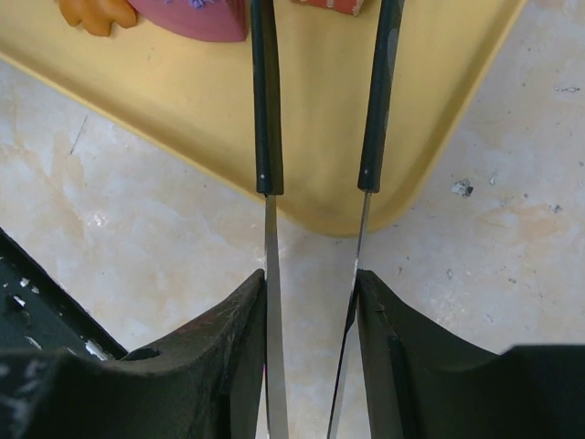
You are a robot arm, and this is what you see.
the spot at (x=40, y=209) distance from lens: 0.199 meters
the spot at (x=539, y=333) depth estimate: 0.170 meters
the spot at (x=220, y=68) camera depth: 0.178 meters
the spot at (x=566, y=315)–the spot at (x=304, y=244) distance: 0.124 meters
